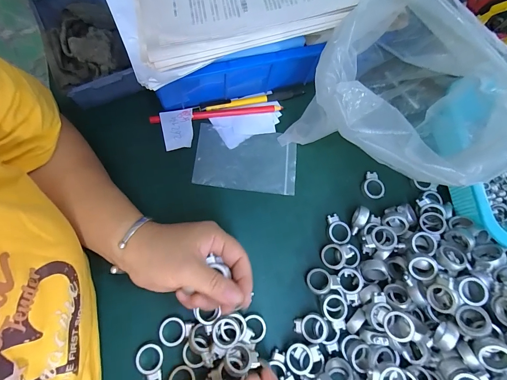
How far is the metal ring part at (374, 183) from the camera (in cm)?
35.3
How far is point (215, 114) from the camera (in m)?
0.365
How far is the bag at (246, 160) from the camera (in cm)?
35.7
